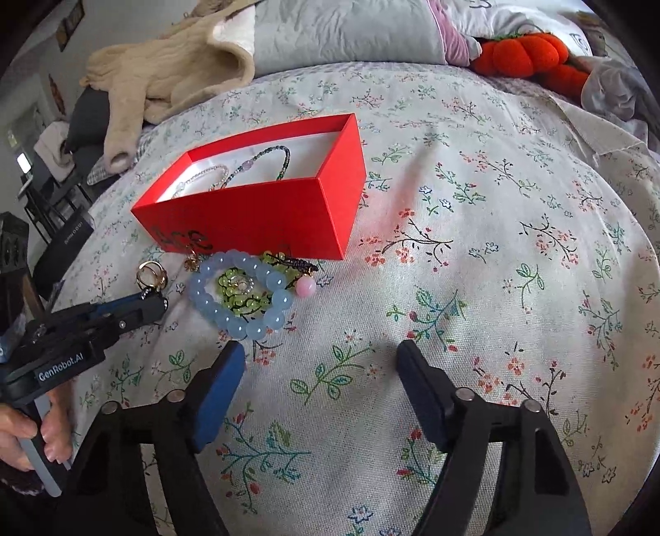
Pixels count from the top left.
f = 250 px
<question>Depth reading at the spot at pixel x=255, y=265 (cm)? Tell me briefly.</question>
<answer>15.2cm.</answer>
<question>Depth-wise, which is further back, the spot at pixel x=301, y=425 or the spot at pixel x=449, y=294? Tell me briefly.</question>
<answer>That would be the spot at pixel x=449, y=294.</answer>
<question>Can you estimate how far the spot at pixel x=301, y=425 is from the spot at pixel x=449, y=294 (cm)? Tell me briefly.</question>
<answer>I get 9.9cm.</answer>
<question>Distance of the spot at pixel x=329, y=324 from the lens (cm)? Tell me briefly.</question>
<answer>Estimated at 12.9cm.</answer>
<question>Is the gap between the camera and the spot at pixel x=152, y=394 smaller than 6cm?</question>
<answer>Nope</answer>
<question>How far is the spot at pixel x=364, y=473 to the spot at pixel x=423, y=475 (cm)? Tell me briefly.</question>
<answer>About 2.5cm.</answer>
